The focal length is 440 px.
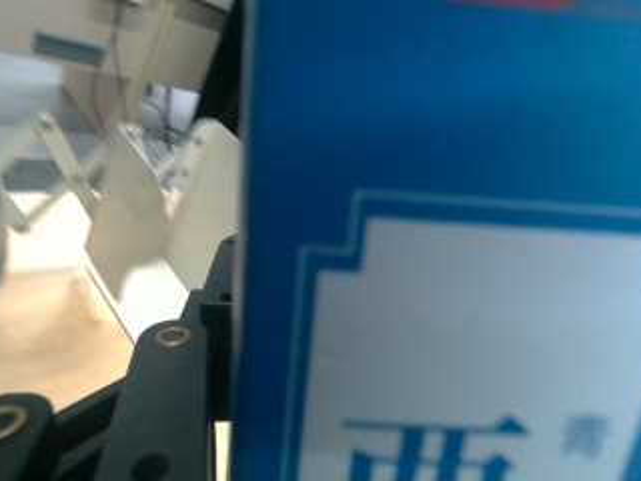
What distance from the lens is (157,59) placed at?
1.586m

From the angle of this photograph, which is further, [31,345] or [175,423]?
[31,345]

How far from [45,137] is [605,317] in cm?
34.9

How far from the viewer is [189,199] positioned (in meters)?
0.436

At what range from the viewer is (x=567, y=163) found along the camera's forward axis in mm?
52

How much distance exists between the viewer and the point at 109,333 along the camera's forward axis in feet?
1.189

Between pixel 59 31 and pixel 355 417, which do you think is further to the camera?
pixel 59 31

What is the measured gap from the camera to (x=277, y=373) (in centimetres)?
5.8

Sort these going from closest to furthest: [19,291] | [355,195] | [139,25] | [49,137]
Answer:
[355,195], [49,137], [19,291], [139,25]

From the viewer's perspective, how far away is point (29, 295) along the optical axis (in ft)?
1.139

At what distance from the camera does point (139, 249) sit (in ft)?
1.108

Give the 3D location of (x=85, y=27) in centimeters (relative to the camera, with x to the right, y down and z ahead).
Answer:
(-76.3, -69.3, 133.5)

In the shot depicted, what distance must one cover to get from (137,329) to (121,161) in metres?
0.151

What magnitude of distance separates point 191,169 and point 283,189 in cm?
39.4

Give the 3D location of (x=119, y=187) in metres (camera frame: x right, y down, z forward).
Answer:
(-0.167, -0.044, 0.345)

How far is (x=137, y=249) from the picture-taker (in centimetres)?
33.9

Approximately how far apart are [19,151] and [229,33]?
1330mm

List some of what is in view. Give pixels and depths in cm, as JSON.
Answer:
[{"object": "blue book", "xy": [477, 249], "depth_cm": 5.4}]
